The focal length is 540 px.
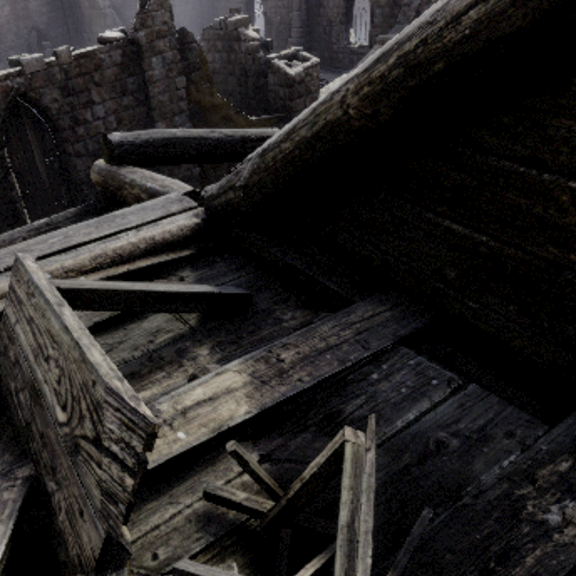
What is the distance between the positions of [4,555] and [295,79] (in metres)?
20.1

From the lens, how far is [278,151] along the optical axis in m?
3.31

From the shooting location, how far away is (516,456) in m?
2.21

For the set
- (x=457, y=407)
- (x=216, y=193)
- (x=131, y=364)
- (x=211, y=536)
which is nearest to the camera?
(x=211, y=536)

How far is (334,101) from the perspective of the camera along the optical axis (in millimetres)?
2828

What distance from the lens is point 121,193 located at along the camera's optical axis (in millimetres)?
5822

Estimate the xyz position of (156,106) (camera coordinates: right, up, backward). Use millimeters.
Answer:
(-4163, 5542, -16701)

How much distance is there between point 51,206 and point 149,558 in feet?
53.4

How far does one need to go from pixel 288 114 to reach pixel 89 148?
307 inches

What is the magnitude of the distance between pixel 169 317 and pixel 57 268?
928 mm

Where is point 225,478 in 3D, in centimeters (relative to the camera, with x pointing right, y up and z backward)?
(-27, -79, -213)

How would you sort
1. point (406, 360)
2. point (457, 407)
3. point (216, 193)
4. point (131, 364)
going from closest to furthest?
1. point (457, 407)
2. point (406, 360)
3. point (131, 364)
4. point (216, 193)

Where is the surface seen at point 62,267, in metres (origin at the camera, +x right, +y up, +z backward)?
(-1.63, 0.15, -3.68)

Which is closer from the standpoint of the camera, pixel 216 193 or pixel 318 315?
pixel 318 315

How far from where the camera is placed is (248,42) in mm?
21325

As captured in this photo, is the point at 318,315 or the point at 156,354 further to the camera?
the point at 318,315

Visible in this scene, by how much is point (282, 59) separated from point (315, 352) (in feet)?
64.8

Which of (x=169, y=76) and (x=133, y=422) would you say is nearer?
(x=133, y=422)

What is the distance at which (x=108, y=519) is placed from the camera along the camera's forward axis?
1480mm

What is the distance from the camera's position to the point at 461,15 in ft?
7.02

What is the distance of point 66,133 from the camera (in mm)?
15310

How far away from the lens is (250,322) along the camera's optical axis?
11.2 ft

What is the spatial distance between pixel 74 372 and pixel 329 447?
937 millimetres
